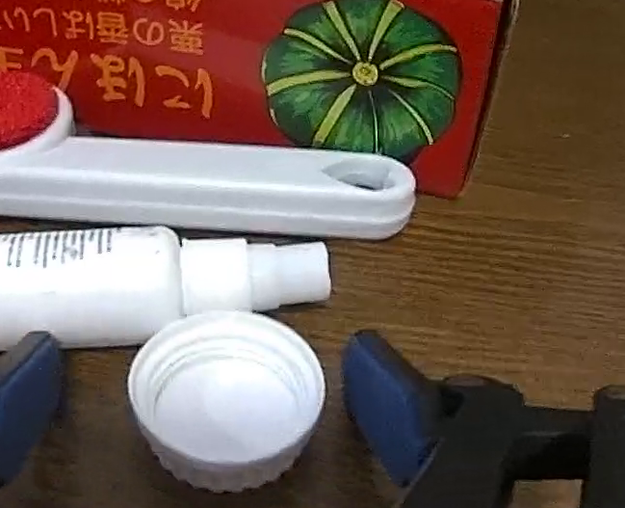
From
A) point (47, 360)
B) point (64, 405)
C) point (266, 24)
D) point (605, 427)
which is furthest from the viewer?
point (266, 24)

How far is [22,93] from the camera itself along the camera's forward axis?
20.9 cm

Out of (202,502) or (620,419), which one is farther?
(202,502)

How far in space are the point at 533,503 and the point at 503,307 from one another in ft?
0.223

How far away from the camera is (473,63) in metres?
0.197

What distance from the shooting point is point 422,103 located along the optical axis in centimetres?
20.8

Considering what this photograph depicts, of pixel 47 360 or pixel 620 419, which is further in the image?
pixel 47 360

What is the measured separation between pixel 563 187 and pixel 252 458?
0.161 metres

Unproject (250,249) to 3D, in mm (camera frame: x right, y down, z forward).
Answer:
(-15, -1, 173)

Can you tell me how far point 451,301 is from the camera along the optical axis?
7.82 inches

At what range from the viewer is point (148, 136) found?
239mm

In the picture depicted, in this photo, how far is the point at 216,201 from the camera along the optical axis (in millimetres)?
198

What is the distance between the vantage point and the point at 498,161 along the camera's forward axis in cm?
25.2

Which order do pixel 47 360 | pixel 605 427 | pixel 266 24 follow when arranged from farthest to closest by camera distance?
1. pixel 266 24
2. pixel 47 360
3. pixel 605 427

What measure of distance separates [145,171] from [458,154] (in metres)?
0.096

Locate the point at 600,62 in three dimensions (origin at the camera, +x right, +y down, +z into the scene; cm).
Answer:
(14.4, -8.9, 32.3)

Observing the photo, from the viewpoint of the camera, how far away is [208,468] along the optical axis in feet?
0.440

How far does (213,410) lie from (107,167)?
9.1 cm

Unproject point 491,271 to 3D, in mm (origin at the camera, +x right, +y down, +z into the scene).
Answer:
(53, 6, 209)

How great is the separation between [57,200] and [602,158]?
0.648 ft

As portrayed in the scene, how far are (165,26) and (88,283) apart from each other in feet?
0.300

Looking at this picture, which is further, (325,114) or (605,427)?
(325,114)

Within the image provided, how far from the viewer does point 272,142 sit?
230mm
